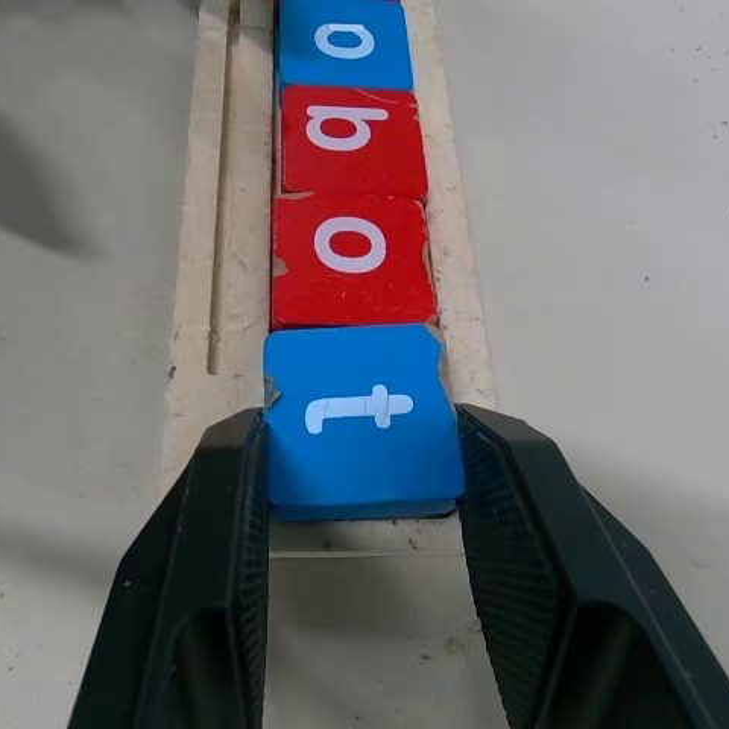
Turn the image upside down: which of the red block at pixel [348, 251] or the blue tile at pixel [359, 413] would now appear lower?
=> the red block
Suppose the image is mirrored top-to-bottom; is the red block at pixel [348, 251] then positioned higher in it than the blue tile at pixel [359, 413]?
=> no
